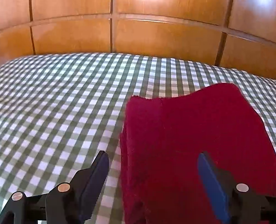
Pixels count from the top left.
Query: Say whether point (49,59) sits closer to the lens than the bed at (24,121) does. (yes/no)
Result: no
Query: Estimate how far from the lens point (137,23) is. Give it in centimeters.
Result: 53.7
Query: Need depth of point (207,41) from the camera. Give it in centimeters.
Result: 52.5
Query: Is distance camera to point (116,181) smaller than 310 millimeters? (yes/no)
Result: yes
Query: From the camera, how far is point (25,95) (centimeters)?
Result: 37.3
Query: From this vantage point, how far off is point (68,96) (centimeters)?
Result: 36.5
